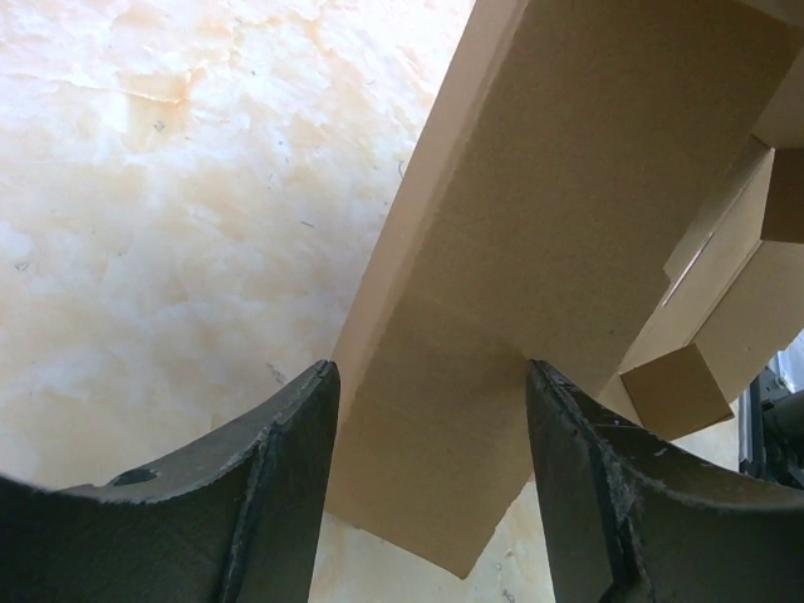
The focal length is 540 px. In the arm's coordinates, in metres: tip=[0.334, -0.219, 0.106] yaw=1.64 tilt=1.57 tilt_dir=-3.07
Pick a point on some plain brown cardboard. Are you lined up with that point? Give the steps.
Plain brown cardboard: pixel (603, 99)
Going straight down, the gripper lands at: (403, 393)
Gap right in the picture ≈ 0.002 m
Gap up in the picture ≈ 0.037 m
Picture right, in the arm's axes = (cos(yaw), sin(yaw)) = (cos(1.64), sin(1.64)) = (-0.069, 0.998)
Picture up, in the arm's axes = (-sin(yaw), cos(yaw)) = (-0.998, -0.069)
Move = gap right × picture right + gap up × picture up = 0.002 × (-0.069, 0.998) + 0.037 × (-0.998, -0.069) = (-0.037, -0.001) m
New position = tip + move = (0.334, -0.219) + (-0.037, -0.001) = (0.297, -0.220) m
Distance to move = √((-0.037)² + (-0.001)²) = 0.037 m
Lined up (within 0.02 m)? 0.037 ≥ 0.02, so no
